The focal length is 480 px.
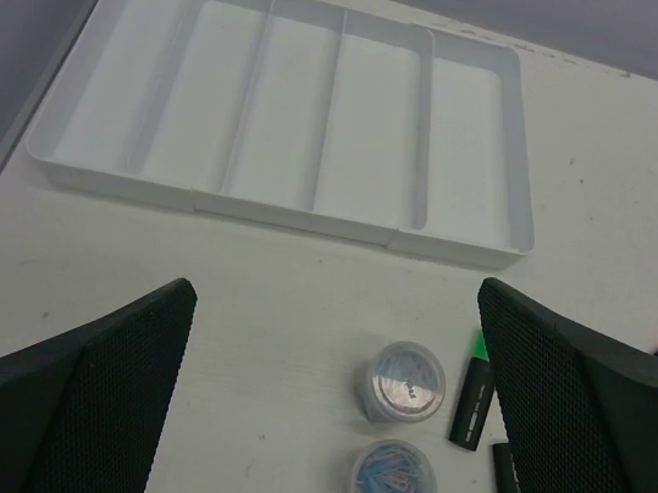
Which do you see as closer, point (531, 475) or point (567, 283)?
point (531, 475)

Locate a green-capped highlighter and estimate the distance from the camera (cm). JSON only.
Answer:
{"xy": [474, 393], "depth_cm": 39.5}

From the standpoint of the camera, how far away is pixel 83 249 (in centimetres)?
40.5

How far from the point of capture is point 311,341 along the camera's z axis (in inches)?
15.97

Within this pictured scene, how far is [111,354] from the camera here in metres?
0.104

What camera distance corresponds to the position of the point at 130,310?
4.63 inches

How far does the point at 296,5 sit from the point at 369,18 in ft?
0.274

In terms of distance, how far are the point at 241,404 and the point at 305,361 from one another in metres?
0.060

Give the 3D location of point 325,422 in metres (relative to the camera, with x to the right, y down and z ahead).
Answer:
(-0.003, 0.140, 0.382)

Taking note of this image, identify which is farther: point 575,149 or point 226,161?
point 575,149

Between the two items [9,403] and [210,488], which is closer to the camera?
[9,403]

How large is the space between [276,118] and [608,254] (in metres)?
0.380

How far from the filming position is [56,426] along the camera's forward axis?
8.6 cm

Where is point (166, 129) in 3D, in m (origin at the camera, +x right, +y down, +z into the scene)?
(-0.153, -0.110, 0.454)

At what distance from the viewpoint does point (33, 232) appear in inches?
15.91

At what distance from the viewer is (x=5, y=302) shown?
1.246ft

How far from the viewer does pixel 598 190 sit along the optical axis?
20.74 inches

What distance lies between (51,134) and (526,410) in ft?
1.446
